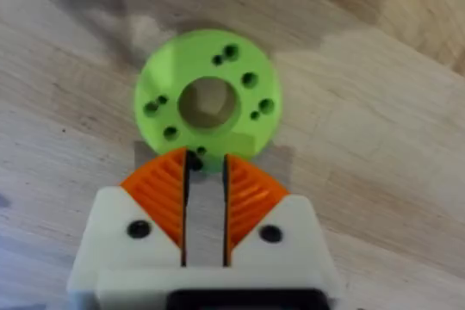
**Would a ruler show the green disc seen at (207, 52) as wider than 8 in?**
No

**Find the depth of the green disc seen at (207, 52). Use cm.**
Around 18 cm

